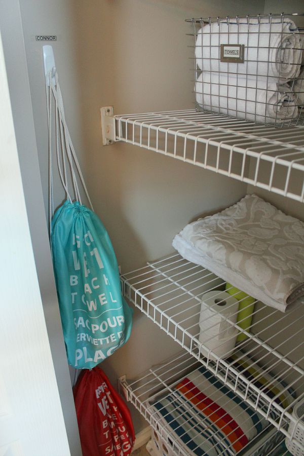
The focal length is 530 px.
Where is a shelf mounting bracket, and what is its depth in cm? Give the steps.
Position in the image: (108, 125)
Edges: (107, 106), (109, 145)
Span in pixels = sqrt((109 - 107)^2 + (145 - 106)^2) = 39 px
Real span: about 9.9 cm
Depth = focal length * real span / span in pixels = 530 * 9.9 / 39 = 134.5 cm
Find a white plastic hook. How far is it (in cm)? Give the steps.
Position in the image: (48, 62)
Edges: (47, 44), (49, 84)
Span in pixels = sqrt((49 - 47)^2 + (84 - 44)^2) = 40 px
Real span: about 9.1 cm
Depth = focal length * real span / span in pixels = 530 * 9.1 / 40 = 120.6 cm
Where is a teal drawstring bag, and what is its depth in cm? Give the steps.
Position in the image: (83, 263)
Edges: (50, 74), (99, 362)
Span in pixels = sqrt((99 - 50)^2 + (362 - 74)^2) = 292 px
Real span: about 74.6 cm
Depth = focal length * real span / span in pixels = 530 * 74.6 / 292 = 135.4 cm
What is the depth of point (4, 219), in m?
1.043
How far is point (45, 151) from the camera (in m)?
1.285
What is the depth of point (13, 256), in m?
1.078
